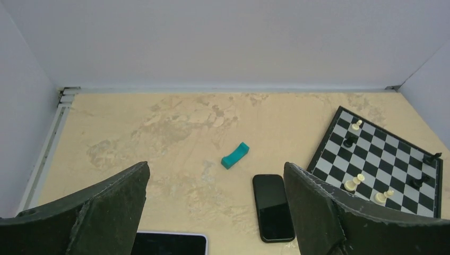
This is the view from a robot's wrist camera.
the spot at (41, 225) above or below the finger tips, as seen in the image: below
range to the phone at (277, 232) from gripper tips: 39.1 cm
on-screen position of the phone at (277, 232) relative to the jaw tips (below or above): below
